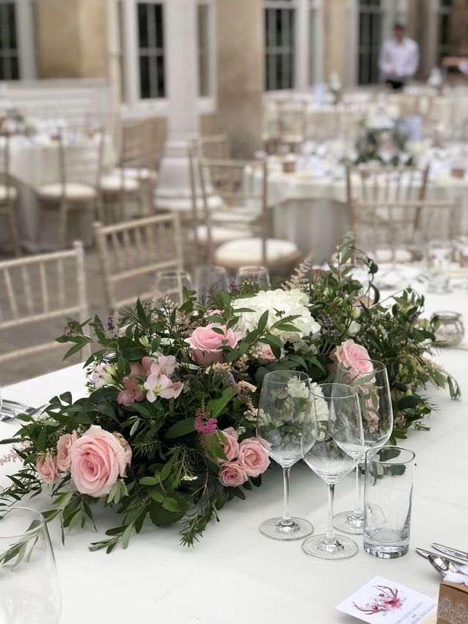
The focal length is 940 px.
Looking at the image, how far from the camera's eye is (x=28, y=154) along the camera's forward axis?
289 inches

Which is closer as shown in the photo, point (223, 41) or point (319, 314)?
point (319, 314)

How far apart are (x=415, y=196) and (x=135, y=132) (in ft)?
10.9

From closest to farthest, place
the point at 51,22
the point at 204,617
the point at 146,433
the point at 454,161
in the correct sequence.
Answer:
the point at 204,617, the point at 146,433, the point at 454,161, the point at 51,22

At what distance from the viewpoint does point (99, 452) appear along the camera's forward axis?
4.63ft

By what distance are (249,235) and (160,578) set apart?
14.8 feet

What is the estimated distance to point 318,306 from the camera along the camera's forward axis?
69.7 inches

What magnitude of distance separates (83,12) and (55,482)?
9.38m

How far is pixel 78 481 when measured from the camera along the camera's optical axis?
142 cm

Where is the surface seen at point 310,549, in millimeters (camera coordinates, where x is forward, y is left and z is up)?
(1385, -114, -353)

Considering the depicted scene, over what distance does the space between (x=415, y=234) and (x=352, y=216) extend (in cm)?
180

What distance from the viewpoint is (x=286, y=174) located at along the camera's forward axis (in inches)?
237

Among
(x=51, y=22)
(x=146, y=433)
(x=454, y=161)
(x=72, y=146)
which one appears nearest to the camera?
(x=146, y=433)

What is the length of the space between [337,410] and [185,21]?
7.59 m

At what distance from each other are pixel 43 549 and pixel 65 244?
6.91 metres

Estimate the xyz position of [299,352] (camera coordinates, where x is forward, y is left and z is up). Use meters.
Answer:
(1.68, -0.12, -0.07)

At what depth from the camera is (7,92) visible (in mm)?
9597

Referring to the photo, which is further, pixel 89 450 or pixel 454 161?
pixel 454 161

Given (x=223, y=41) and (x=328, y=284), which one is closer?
(x=328, y=284)

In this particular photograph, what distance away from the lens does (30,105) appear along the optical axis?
975 cm

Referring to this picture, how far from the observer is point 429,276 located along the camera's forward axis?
118 inches

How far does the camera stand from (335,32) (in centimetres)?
1433

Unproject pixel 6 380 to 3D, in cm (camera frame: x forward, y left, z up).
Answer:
(440, 107, -32)
